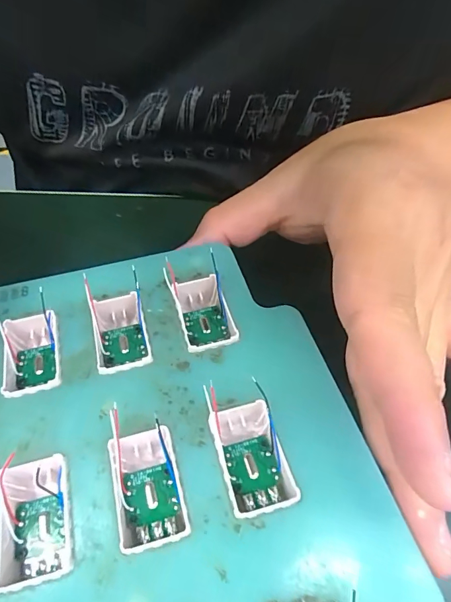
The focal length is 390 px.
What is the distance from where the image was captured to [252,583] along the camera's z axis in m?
0.097

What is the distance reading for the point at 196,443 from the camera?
0.119 meters

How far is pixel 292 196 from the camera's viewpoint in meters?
0.164

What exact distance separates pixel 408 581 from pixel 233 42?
208 millimetres

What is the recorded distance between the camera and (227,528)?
0.344 feet

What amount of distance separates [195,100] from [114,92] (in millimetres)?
47

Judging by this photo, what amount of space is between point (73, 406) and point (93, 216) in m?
0.129

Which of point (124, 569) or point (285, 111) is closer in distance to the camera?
point (124, 569)

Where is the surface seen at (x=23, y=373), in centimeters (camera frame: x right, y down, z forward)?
(-7.5, 2.7, 13.8)

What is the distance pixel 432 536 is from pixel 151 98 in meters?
0.216

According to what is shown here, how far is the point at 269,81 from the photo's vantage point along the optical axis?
180 mm

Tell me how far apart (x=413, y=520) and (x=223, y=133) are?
18.4 cm

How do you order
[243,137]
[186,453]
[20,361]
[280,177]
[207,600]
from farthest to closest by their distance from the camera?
[243,137] → [280,177] → [20,361] → [186,453] → [207,600]

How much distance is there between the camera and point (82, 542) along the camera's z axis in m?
0.101

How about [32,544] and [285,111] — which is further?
[285,111]

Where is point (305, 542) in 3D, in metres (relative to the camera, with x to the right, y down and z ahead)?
(0.022, 0.065, 0.104)

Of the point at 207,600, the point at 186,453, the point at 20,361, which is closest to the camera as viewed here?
the point at 207,600

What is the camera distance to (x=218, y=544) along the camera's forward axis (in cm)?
10.2

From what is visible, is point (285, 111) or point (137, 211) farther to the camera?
point (137, 211)

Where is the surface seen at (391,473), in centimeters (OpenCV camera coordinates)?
(4.9, 5.1, 11.6)

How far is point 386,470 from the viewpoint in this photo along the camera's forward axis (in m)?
0.117

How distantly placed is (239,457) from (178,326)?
51 millimetres

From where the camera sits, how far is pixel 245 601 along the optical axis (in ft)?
0.312
